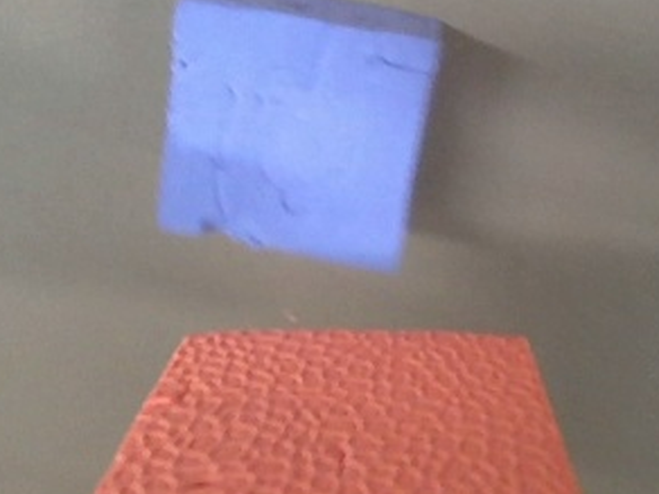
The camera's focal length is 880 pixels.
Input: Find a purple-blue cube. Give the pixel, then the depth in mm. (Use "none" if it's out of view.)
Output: column 294, row 122, 208 millimeters
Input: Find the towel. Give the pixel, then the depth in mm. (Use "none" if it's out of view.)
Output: none
